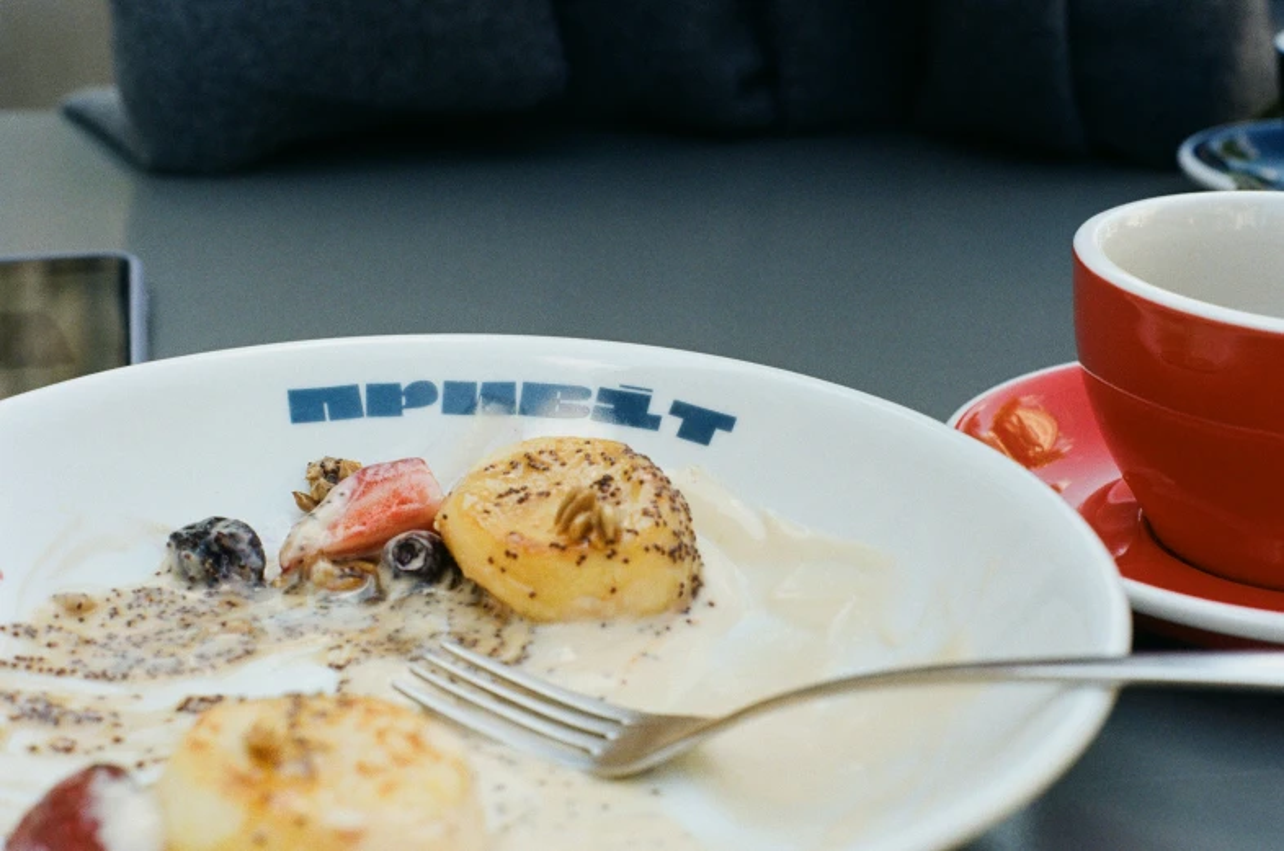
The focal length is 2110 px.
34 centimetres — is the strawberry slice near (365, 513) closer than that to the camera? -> no
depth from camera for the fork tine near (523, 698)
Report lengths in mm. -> About 402 millimetres.
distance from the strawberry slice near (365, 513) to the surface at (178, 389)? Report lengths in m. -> I get 0.061 metres.
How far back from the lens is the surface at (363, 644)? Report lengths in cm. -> It's 43.3 centimetres away.
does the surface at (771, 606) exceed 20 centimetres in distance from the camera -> yes
